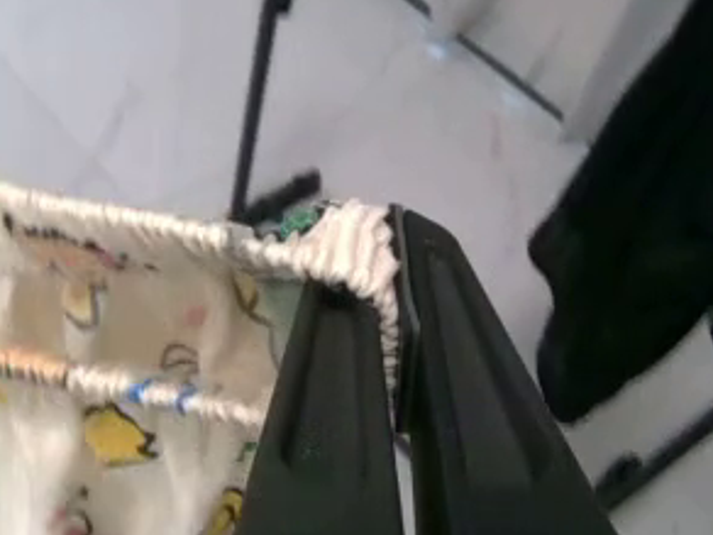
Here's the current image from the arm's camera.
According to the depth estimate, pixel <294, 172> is 1.49 meters from the camera.
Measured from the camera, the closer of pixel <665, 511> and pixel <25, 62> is pixel <665, 511>.
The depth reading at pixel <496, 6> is 1.67 meters.
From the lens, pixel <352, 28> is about 1.75 meters away.
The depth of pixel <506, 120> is 1.68 meters.
